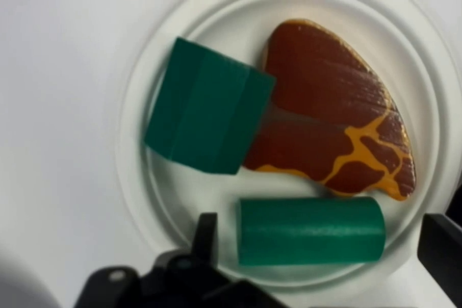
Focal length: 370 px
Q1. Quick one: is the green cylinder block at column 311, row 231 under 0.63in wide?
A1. No.

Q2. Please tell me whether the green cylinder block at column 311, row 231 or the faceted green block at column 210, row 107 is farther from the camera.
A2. the green cylinder block

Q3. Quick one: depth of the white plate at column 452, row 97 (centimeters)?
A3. Depth: 17cm.

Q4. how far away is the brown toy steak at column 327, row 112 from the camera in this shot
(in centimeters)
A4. About 16cm.

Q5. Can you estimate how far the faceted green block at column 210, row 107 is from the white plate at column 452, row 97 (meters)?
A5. Approximately 0.11m.

